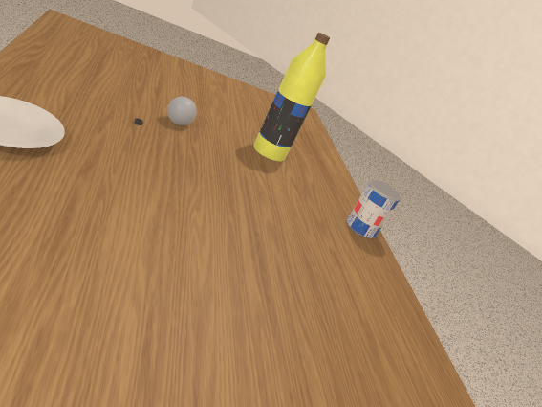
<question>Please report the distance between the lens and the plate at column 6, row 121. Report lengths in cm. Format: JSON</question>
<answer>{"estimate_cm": 86.6}</answer>
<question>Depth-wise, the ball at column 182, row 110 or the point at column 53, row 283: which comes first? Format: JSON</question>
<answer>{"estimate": "point at column 53, row 283"}</answer>
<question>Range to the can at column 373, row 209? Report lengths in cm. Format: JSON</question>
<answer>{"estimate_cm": 104.2}</answer>
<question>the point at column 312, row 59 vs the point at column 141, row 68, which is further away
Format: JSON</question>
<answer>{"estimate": "point at column 141, row 68"}</answer>
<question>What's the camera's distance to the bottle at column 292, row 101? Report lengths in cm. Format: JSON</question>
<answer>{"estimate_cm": 114.9}</answer>
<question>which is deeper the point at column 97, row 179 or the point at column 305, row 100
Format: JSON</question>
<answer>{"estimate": "point at column 305, row 100"}</answer>
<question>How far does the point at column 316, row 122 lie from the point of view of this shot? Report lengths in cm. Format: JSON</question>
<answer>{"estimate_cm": 163.7}</answer>
